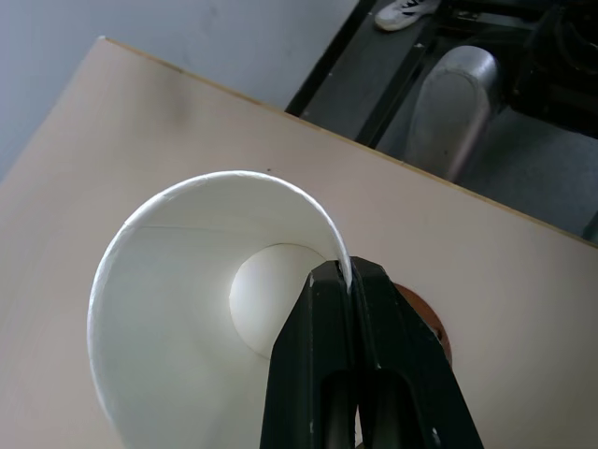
which is deeper the surface at column 135, row 225 or the surface at column 234, row 289 surface at column 234, row 289
Depth of the surface at column 306, row 88 from the viewer? Report lengths in centimeters. Number only. 93
What distance is the surface at column 259, row 356 from the camera at? Report lengths in centimeters. Number only. 15
Distance from the surface at column 234, row 289 to the surface at column 233, row 246? Report lengths in centimeters. Number only. 2
